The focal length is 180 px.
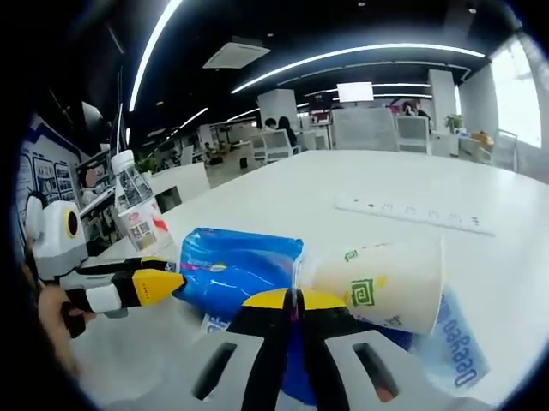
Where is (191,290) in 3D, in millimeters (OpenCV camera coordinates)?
(-85, 70, 128)

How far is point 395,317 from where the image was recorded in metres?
0.078

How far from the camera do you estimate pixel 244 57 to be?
2.595m

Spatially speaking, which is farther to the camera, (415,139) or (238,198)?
(415,139)

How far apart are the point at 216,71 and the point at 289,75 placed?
2.101 meters

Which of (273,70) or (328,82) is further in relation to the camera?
(328,82)

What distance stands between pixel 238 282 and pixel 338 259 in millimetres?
80

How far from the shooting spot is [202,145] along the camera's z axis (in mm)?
4751

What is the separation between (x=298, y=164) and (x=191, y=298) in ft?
2.025

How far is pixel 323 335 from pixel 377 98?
566.3cm

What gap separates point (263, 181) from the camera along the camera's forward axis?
54.9cm

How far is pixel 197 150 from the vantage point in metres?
4.750

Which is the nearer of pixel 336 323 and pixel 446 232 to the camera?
pixel 336 323

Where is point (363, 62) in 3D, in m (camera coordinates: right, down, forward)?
(1.919, -3.889, 3.394)

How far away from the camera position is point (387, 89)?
3.781 meters

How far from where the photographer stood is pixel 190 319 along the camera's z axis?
0.143 meters

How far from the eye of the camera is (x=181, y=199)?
1620 millimetres

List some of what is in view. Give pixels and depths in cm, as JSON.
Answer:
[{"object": "cup", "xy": [381, 282], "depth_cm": 8.7}]
